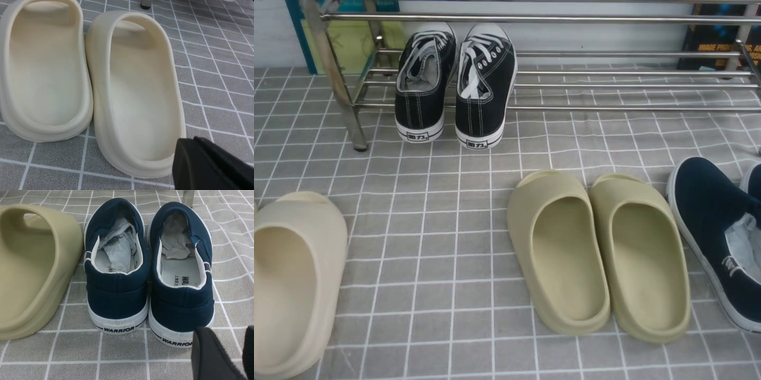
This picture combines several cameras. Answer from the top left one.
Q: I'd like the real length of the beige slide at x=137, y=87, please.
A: 18.1 cm
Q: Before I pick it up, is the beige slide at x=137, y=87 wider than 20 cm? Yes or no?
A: no
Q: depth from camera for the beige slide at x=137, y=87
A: 29.2 cm
